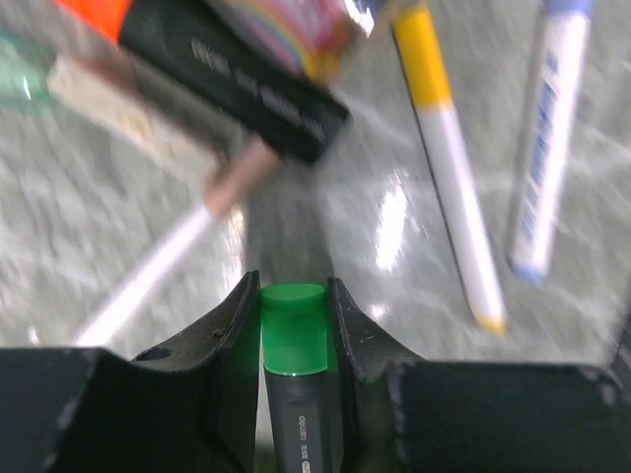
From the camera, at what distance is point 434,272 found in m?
0.158

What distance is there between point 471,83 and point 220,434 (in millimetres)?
133

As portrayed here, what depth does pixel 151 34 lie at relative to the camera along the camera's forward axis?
0.113m

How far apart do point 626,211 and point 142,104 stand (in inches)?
7.21

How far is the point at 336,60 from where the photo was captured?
0.096 m

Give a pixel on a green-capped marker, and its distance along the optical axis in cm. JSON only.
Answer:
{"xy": [293, 340], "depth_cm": 12.9}

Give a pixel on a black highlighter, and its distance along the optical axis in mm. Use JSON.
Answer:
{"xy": [246, 89], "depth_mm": 121}

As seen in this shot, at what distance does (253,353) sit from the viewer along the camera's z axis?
0.111 metres

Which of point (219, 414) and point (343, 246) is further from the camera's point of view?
point (343, 246)

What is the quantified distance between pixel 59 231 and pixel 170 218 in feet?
0.144

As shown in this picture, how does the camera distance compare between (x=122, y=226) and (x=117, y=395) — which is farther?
(x=122, y=226)

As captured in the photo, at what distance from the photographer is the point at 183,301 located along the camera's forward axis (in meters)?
0.159

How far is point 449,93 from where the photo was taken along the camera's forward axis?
12.7 cm

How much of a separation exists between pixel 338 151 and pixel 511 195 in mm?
69

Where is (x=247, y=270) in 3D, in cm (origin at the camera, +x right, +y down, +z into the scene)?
(-2.7, 1.3, 15.6)

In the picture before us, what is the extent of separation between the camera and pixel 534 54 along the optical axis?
0.432 ft

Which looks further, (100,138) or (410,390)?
(100,138)

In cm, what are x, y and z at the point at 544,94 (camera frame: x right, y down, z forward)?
(7.8, -4.9, 13.0)

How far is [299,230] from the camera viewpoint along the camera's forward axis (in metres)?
0.151
